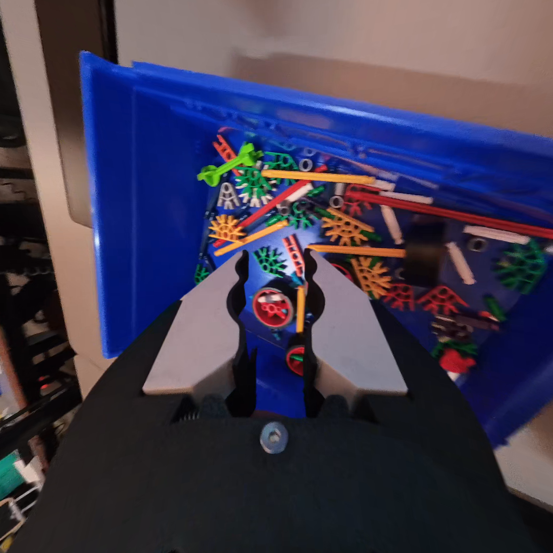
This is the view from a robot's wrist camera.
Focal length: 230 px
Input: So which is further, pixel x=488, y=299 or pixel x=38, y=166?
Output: Pixel x=38, y=166 is the farther one.
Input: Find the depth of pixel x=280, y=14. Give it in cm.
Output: Looks like 16.5 cm.
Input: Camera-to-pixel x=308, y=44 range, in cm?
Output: 16.4 cm or so.
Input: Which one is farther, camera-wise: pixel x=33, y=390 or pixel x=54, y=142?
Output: The farther one is pixel x=33, y=390.
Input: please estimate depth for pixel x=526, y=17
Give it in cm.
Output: Pixel x=526, y=17 sits about 12.5 cm away.
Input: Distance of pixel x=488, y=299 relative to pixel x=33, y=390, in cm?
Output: approx 244.8 cm
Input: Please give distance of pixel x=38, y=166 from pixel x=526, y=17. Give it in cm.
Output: It's about 50.1 cm.
